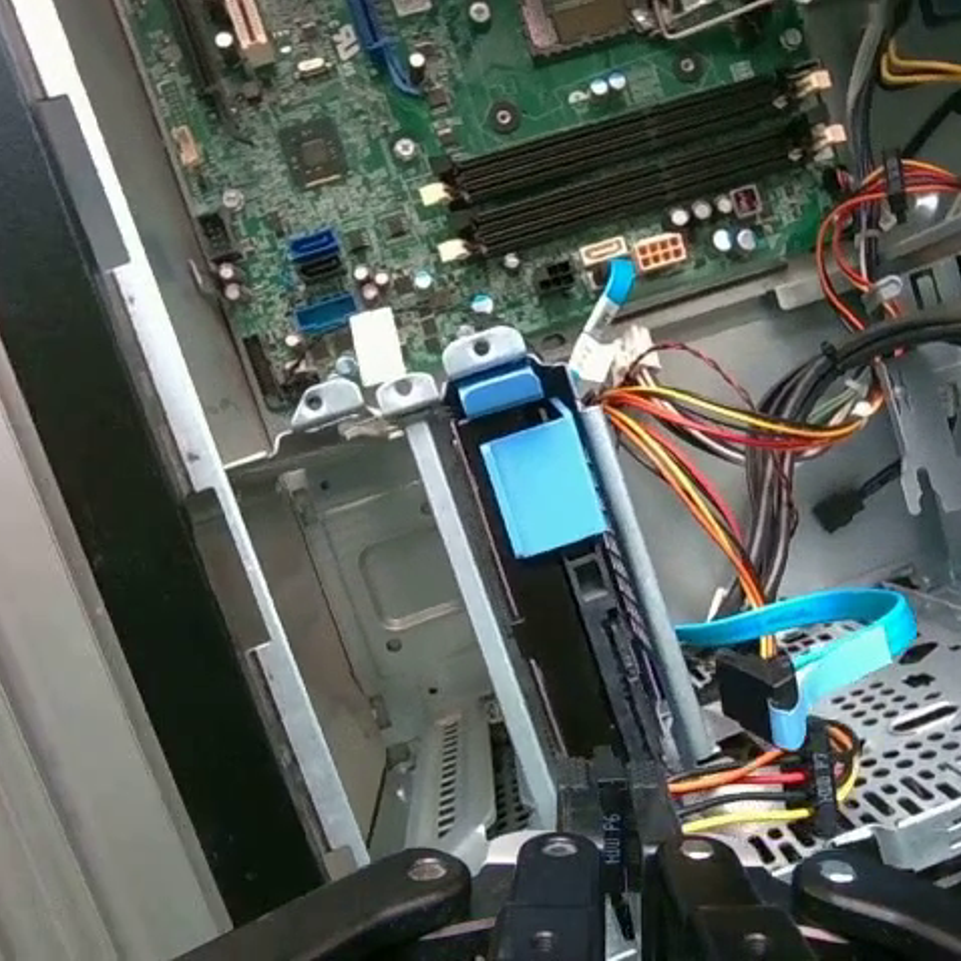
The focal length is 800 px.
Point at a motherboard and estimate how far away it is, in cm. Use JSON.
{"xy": [445, 161], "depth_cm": 28.1}
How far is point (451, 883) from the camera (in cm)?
9.9
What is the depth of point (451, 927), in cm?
9.6
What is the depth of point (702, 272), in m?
0.31
